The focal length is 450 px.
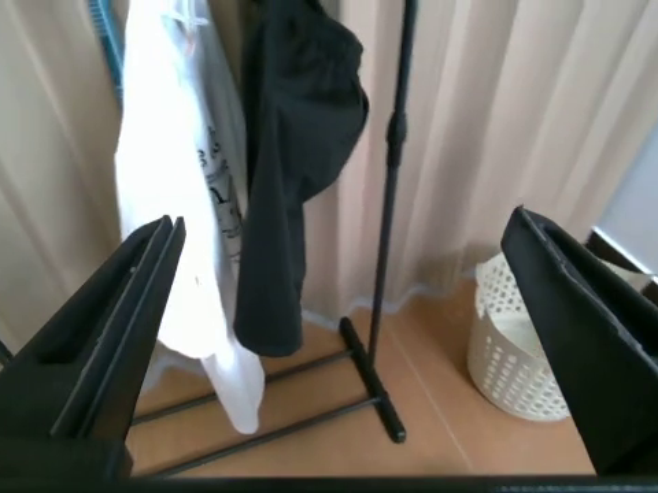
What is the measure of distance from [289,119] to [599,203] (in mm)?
1456

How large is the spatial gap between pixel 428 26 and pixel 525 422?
100.6cm

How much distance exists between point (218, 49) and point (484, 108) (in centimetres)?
65.2

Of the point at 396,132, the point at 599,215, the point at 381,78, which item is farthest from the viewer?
the point at 599,215

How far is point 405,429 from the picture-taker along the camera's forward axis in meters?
1.18

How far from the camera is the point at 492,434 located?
3.861 feet

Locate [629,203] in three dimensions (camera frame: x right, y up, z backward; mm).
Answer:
(966, 139, -1480)

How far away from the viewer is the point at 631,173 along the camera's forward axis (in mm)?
1458

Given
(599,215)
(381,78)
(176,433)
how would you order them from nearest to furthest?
1. (381,78)
2. (176,433)
3. (599,215)

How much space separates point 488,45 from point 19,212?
99.9 cm

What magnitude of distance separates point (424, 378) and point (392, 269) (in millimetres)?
329

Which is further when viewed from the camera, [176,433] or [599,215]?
[599,215]

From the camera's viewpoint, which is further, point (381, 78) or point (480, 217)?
point (480, 217)

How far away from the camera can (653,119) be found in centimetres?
133.4

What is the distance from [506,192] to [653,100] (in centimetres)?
46.1

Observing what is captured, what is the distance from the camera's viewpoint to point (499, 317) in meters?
1.38

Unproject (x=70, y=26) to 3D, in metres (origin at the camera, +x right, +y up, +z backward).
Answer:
(-0.394, 0.335, -0.665)

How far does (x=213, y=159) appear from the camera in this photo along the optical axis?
2.085 ft

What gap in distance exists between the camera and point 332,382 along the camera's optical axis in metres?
1.29

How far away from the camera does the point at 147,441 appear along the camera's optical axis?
1162 millimetres

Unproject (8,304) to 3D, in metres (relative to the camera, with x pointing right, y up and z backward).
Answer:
(-0.728, -0.133, -0.989)

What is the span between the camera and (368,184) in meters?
1.13

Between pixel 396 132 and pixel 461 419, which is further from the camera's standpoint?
pixel 461 419
